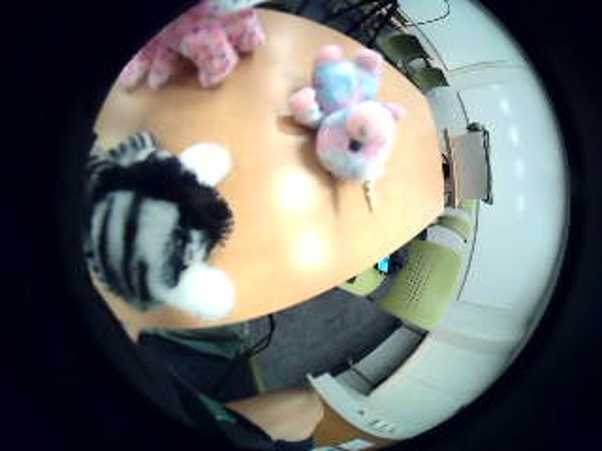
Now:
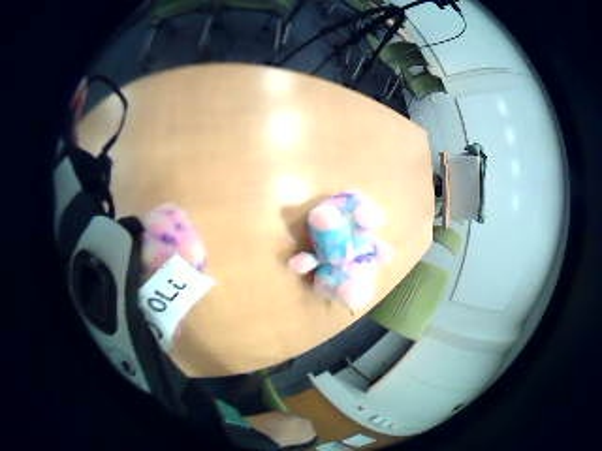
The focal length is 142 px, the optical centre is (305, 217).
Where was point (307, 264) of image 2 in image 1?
[309, 105]
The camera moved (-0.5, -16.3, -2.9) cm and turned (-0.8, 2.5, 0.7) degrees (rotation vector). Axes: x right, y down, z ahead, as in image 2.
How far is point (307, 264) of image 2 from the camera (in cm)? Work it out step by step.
Same point in image 1: (309, 105)
Lens distortion: too large to triangulate
Depth by eye ~ 14.3 cm
